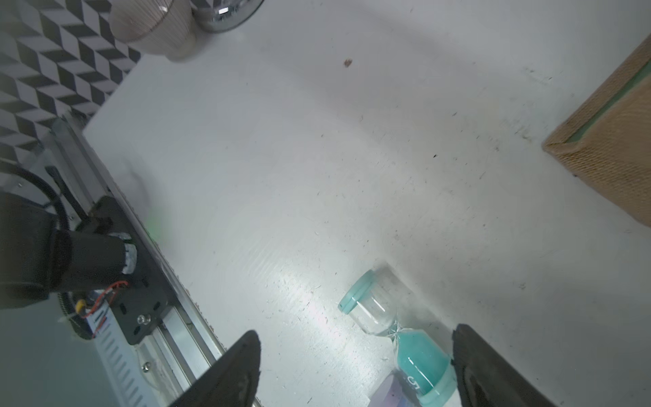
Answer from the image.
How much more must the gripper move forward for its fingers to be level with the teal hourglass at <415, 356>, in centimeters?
~5.1 cm
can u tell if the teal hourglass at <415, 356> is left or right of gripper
right
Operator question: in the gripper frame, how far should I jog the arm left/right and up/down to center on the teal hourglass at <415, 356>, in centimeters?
right by 6.0 cm, down by 9.1 cm
